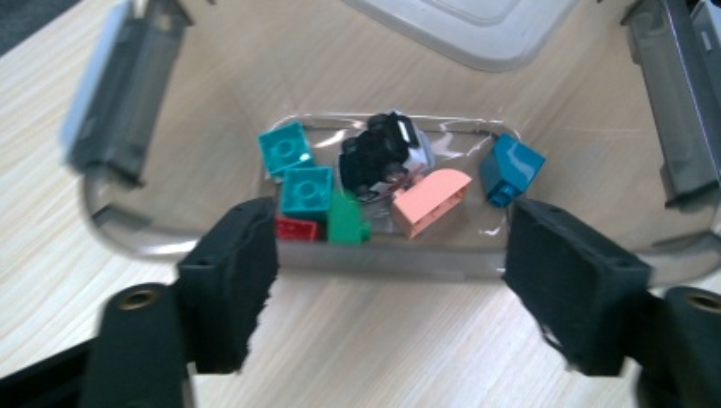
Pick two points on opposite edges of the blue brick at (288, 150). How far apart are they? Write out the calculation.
Real size ≈ 3.2 cm
Opposite edges: (264, 160), (307, 144)
Apparent size = √((307 - 264)² + (160 - 144)²) = 46 px
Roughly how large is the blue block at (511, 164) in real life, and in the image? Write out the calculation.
Real size ≈ 4.2 cm
Opposite edges: (488, 199), (525, 144)
Apparent size = √((525 - 488)² + (199 - 144)²) = 66 px
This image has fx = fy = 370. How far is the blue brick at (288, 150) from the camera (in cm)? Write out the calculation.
Distance = focal length × real size / apparent size = 370 × 3.2 / 46 = 25.7 cm
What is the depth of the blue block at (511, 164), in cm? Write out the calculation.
Distance = focal length × real size / apparent size = 370 × 4.2 / 66 = 23.5 cm
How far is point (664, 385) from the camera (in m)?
0.061
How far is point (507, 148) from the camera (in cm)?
23.6
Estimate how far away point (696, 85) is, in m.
0.142
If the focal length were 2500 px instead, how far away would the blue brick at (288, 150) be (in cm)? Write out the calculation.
Distance = focal length × real size / apparent size = 2500 × 3.2 / 46 = 173.9 cm
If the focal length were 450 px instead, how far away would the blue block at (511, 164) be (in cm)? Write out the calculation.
Distance = focal length × real size / apparent size = 450 × 4.2 / 66 = 28.6 cm
